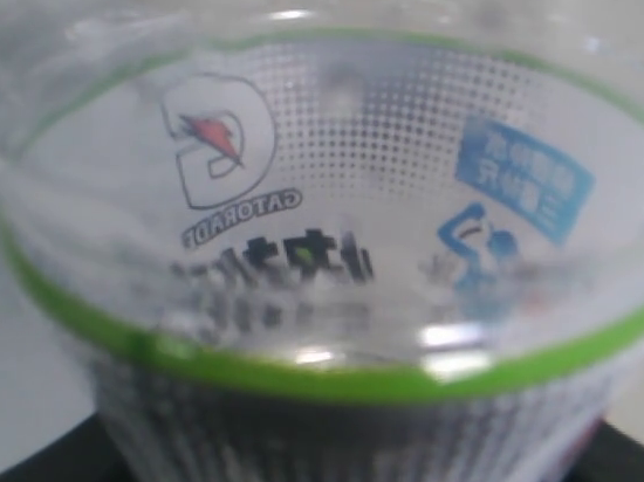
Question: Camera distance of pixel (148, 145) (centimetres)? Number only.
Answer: 26.7

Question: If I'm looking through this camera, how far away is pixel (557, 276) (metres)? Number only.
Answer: 0.265

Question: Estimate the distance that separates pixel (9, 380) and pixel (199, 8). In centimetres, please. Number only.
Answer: 22.9

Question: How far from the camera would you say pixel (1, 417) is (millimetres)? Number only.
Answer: 181

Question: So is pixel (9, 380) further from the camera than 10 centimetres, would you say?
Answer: Yes.

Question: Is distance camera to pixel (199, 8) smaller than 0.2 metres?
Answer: No.

